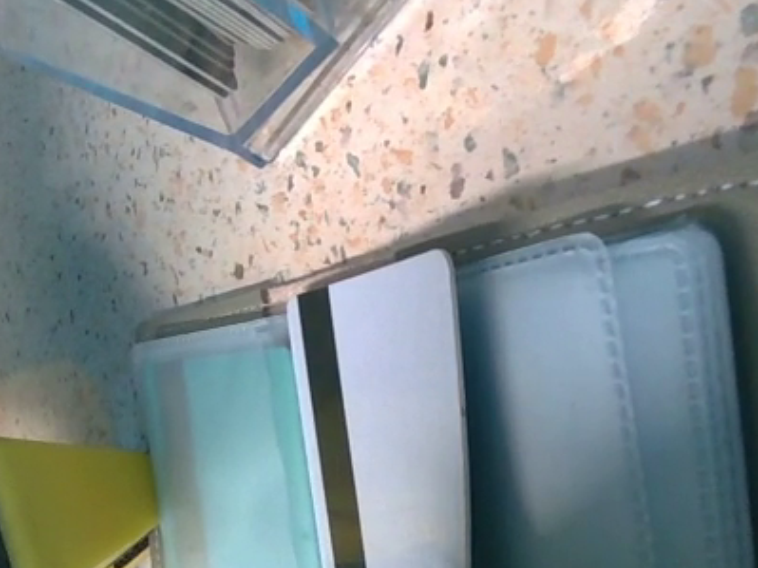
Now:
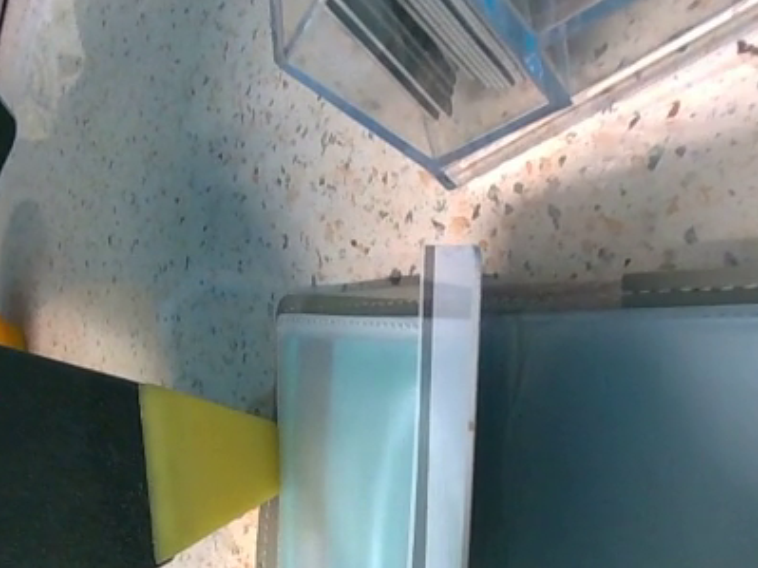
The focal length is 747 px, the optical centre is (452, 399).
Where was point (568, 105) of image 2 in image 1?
[336, 45]
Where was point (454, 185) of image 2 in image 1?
[265, 161]
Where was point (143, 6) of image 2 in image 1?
out of view
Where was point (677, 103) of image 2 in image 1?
[430, 14]
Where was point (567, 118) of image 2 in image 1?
[343, 62]
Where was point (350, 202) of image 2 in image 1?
[188, 210]
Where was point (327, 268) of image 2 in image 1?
[183, 282]
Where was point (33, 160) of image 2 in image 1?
out of view
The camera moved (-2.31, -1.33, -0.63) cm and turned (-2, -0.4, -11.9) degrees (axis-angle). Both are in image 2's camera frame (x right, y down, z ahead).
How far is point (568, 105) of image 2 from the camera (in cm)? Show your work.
In image 1: (336, 45)
Lens distortion: small
With the camera's turn undone = (336, 45) rotated by (2, 0.4, 11.9) degrees = (419, -3)
Parallax in x = 419 - 568 = -149 px
Pixels from centre = 419 - 452 = -33 px
Depth = (focal length * move right - pixels from centre * move ahead) / parallax = (747 * (-2.31) - (-33) * (-0.63)) / (-149) = (-1725.57 - 20.79) / (-149) = -1746.36 / (-149) = 11.7 cm
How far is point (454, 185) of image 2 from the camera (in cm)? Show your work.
In image 1: (265, 161)
Lens distortion: small
With the camera's turn undone = (265, 161) rotated by (2, 0.4, 11.9) degrees = (325, 99)
Parallax in x = 325 - 454 = -129 px
Pixels from centre = 325 - 452 = -127 px
Depth = (focal length * move right - pixels from centre * move ahead) / parallax = (747 * (-2.31) - (-127) * (-0.63)) / (-129) = (-1725.57 - 80.01) / (-129) = -1805.58 / (-129) = 14.0 cm
